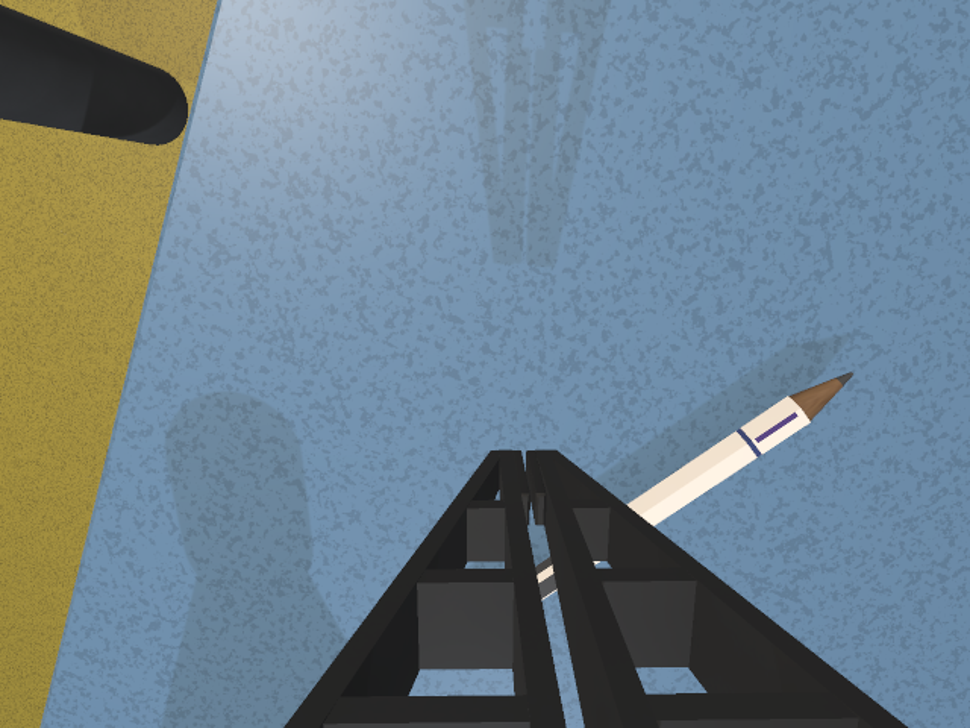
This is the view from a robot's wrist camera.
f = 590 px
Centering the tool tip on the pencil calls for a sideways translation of 50 mm to the right.
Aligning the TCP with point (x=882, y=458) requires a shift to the right.
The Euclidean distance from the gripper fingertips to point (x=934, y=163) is 115 mm.
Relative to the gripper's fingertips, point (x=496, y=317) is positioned 5 mm to the left, 28 mm up and 24 mm forward.
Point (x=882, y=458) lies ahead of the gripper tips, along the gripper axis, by 21 mm.
